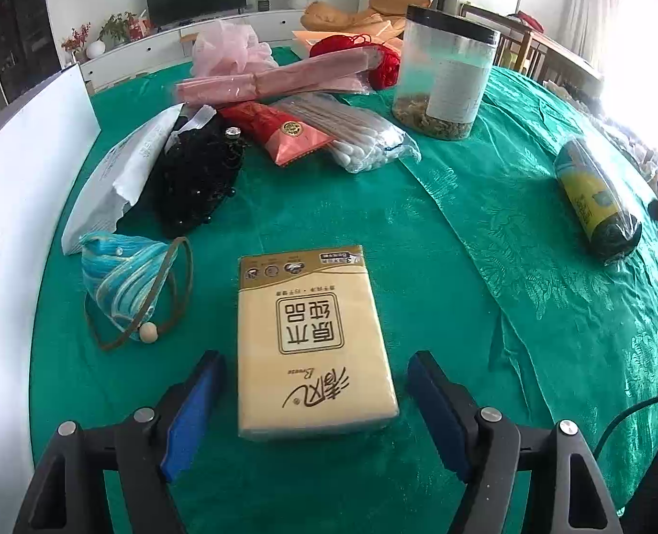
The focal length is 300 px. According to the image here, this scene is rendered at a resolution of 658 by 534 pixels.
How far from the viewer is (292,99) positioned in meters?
0.23

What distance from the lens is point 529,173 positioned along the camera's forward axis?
0.23m

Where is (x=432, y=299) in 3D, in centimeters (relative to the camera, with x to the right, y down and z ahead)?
(5.2, 1.6, 14.2)

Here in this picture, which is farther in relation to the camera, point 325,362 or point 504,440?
point 325,362

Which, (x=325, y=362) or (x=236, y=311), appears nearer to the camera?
(x=325, y=362)

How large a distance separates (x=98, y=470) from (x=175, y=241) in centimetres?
10.6

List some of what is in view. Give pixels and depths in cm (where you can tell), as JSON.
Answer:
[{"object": "yellow tissue pack", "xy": [311, 340], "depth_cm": 9.9}, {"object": "clear jar", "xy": [443, 73]}, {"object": "blue striped pouch", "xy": [125, 278], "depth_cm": 10.6}, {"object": "black beaded bag", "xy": [197, 178], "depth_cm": 14.1}, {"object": "green tablecloth", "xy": [478, 245], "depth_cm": 16.5}]

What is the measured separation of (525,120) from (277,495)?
0.47 m

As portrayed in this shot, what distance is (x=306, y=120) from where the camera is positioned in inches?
7.79

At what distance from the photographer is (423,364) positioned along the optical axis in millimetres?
100

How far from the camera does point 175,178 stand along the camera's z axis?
0.466 feet

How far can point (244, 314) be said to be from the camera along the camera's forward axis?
104mm

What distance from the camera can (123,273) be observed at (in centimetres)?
10.6

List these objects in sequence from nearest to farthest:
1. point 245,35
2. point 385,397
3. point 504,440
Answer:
point 504,440
point 385,397
point 245,35

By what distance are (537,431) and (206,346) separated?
13.3 cm

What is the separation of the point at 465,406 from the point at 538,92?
2.468 feet

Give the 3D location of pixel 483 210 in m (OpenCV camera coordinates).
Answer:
(0.108, -0.040, 0.185)

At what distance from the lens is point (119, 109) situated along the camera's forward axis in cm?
28.2
